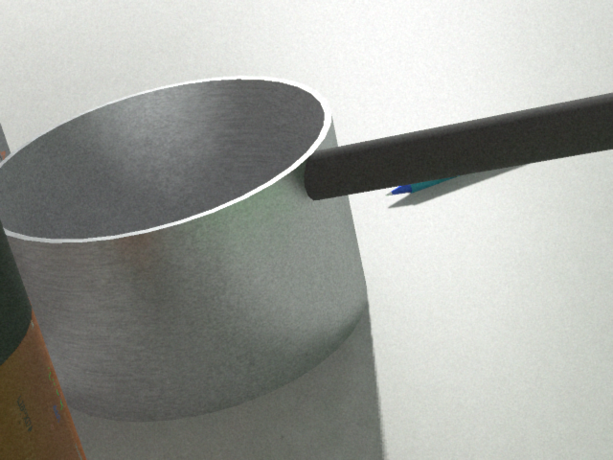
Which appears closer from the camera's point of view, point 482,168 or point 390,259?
point 482,168

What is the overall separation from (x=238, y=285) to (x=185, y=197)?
16.4 cm

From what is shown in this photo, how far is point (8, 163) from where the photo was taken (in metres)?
0.713

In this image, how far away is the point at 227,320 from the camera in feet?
2.070

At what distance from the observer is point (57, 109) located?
1.045 metres

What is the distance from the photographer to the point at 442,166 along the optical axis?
0.599 meters

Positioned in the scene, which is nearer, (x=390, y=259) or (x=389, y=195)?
(x=390, y=259)

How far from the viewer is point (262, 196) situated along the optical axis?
619 millimetres

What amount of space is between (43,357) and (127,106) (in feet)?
1.113

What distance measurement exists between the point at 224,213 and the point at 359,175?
0.060m

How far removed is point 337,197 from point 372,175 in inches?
2.02

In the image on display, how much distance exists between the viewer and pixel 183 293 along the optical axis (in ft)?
2.035

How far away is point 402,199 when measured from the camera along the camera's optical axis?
2.606 feet

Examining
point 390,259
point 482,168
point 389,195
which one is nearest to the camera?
point 482,168

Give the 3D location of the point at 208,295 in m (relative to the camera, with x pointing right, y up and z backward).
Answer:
(-0.042, -0.028, -0.623)

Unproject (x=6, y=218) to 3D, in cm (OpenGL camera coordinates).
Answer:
(-14.6, 0.5, -70.5)

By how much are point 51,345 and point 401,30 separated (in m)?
0.457

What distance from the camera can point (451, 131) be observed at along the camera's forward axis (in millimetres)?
596

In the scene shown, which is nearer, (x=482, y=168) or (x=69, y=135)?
(x=482, y=168)

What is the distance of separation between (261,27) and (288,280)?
1.635ft

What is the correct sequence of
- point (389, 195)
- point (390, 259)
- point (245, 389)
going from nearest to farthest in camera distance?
point (245, 389) → point (390, 259) → point (389, 195)

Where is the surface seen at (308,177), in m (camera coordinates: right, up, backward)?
(0.001, 0.023, -0.634)

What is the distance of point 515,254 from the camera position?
0.714 m
